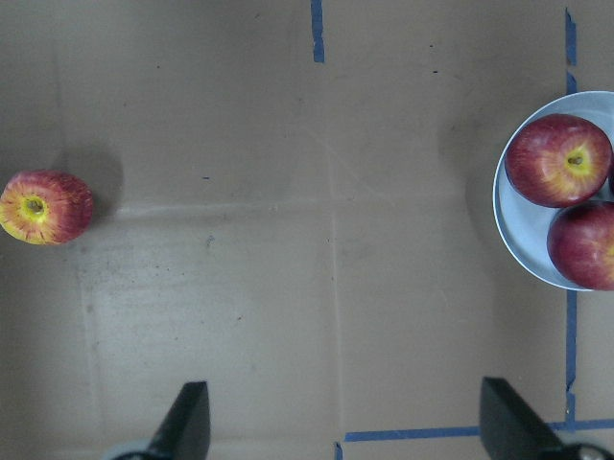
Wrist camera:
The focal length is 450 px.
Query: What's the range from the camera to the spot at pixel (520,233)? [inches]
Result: 16.6 in
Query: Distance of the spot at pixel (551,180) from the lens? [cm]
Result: 35.7 cm
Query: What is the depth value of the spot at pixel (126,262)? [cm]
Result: 43.8 cm
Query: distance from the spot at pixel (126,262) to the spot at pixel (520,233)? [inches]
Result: 15.0 in
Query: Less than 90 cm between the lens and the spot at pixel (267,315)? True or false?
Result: True
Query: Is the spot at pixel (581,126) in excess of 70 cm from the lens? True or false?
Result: False
